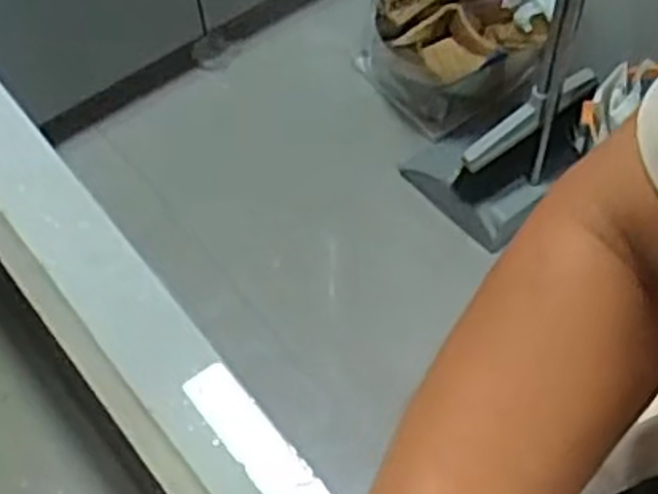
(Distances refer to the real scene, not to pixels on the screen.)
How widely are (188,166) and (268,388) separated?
45.3 centimetres

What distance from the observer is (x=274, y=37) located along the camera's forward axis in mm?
2059

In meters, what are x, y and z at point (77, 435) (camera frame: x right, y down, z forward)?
(-0.242, 0.182, 0.929)

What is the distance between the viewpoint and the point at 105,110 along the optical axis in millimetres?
1950

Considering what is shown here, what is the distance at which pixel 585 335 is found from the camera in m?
0.38

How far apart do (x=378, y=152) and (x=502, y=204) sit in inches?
14.52

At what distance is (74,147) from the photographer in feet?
5.92

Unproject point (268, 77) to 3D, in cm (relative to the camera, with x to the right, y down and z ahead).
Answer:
(-12.1, -34.3, 194.1)

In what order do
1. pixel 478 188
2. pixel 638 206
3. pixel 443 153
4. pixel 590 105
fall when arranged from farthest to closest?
pixel 443 153 → pixel 478 188 → pixel 590 105 → pixel 638 206

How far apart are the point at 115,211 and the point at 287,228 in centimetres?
33.8

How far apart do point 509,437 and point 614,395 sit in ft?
0.16

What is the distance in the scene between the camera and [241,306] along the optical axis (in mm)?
1851

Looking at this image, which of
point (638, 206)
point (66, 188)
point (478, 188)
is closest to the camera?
point (638, 206)

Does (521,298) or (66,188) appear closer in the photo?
(521,298)

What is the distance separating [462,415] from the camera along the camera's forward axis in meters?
0.39

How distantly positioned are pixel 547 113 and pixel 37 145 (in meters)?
1.03

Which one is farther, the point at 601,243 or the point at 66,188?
the point at 66,188

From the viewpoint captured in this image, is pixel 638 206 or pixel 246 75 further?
pixel 246 75

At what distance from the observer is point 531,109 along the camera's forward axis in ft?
5.23

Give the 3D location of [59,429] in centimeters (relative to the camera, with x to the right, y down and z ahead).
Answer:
(-25.8, 17.6, 93.0)

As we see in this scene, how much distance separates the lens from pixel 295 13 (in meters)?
2.10

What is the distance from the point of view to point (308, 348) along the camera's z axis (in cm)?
186.8

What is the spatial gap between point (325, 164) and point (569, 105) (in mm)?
528
